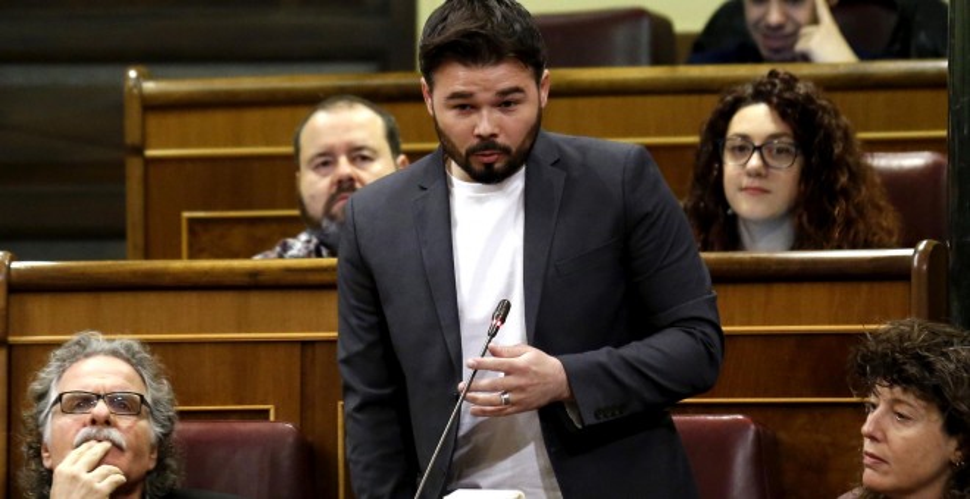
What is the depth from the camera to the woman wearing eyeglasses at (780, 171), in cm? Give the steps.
Edges: (685, 212), (896, 212)
Real size across the view ≈ 33.0 cm
Apparent size = 896 - 685 = 211 px
Focal length ≈ 6820 px
Distance = focal length * real size / apparent size = 6820 * 33.0 / 211 = 1066.6 cm
